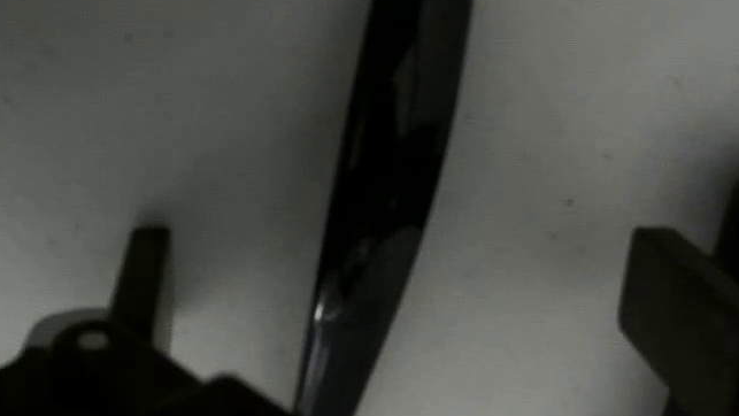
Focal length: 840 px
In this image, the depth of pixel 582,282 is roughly 0.191 metres.
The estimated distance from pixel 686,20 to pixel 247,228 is 0.094 metres.
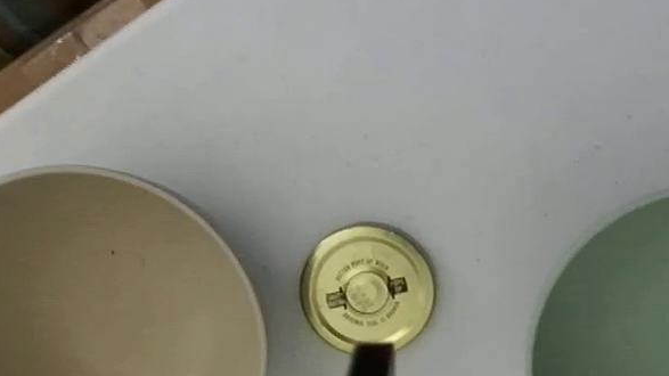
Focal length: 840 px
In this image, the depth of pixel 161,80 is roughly 0.429 metres.
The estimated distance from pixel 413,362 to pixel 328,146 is 0.118 metres.
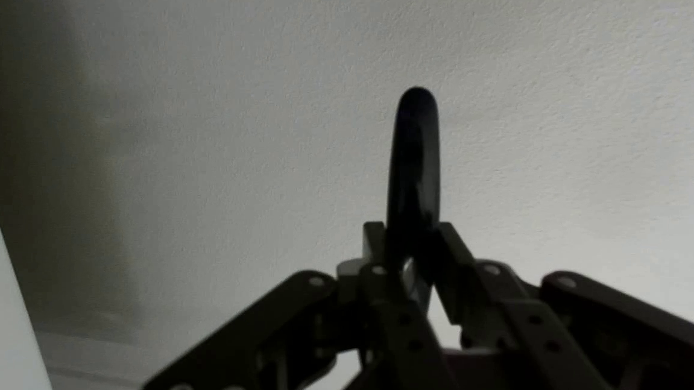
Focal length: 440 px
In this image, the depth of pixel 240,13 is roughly 0.548 metres.
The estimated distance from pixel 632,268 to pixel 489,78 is 0.264 metres.
